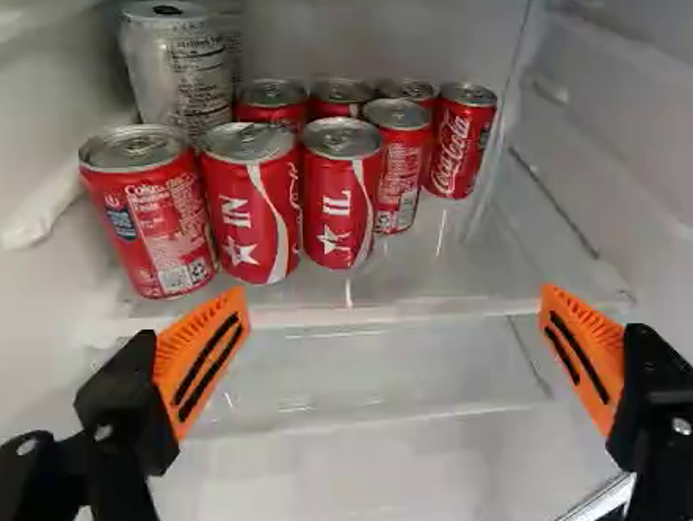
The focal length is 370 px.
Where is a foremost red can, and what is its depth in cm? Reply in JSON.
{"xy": [137, 167], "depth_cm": 19.6}
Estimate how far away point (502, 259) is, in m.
0.497
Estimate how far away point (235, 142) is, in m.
0.228
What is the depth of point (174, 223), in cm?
22.0
